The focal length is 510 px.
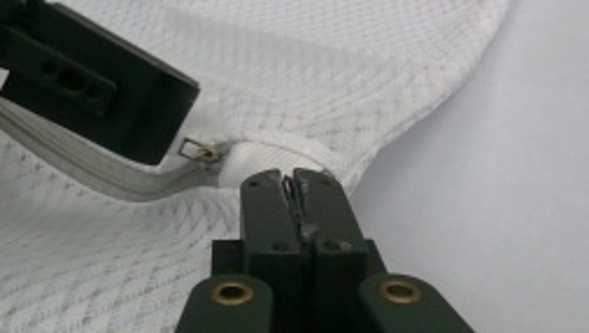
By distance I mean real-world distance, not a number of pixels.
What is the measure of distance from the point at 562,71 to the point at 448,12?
0.201ft

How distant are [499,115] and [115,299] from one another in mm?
163

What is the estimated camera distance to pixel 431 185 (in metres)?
0.185

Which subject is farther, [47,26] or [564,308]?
[564,308]

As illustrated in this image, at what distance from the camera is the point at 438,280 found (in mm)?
158

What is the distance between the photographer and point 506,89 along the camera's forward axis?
0.224 meters

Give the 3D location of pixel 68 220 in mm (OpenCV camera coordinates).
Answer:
(-83, 20, 179)

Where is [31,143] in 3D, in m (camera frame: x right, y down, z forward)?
(-0.094, -0.008, 0.174)

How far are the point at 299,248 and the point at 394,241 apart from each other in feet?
0.288

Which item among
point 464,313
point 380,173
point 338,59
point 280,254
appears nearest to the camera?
point 280,254

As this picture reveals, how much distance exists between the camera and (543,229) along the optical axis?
0.567 ft

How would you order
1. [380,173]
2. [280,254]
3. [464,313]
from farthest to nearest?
[380,173], [464,313], [280,254]

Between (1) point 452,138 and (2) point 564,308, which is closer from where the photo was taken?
(2) point 564,308

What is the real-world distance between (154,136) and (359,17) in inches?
6.70

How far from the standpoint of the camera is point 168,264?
16.8 centimetres

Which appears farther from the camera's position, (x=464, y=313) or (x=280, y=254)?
(x=464, y=313)

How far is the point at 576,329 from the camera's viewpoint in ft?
0.486

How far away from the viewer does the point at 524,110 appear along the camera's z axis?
0.215 metres

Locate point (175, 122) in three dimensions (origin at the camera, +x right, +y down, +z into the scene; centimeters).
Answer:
(-2.8, -1.0, 11.6)

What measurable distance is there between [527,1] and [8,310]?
0.273 meters

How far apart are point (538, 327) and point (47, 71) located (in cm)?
14.5

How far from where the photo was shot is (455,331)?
71 millimetres

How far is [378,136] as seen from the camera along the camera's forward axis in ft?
0.617
